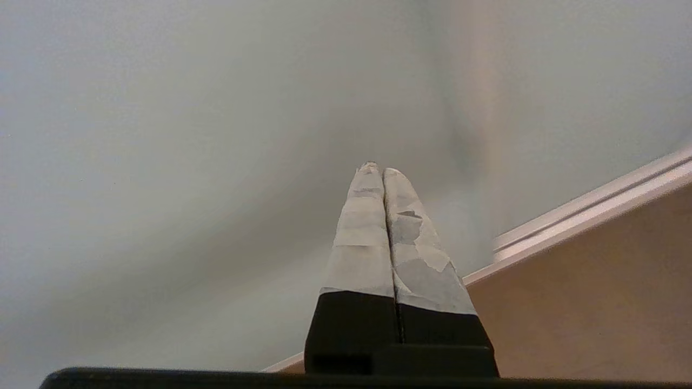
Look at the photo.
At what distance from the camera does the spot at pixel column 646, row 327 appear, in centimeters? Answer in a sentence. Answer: The spot at pixel column 646, row 327 sits 71.4 cm from the camera.
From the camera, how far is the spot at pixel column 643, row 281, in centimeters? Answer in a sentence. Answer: The spot at pixel column 643, row 281 lies at roughly 74.9 cm from the camera.
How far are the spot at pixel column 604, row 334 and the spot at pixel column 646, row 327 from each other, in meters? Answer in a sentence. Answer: Going straight from the spot at pixel column 604, row 334 to the spot at pixel column 646, row 327 covers 0.080 m.
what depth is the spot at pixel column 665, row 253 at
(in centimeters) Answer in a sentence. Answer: Relative to the camera, the spot at pixel column 665, row 253 sits at a depth of 75.7 cm.
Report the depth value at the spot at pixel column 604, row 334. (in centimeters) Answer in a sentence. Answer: Measured from the camera, the spot at pixel column 604, row 334 is 73.2 cm away.
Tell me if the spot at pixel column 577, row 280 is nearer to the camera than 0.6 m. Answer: no
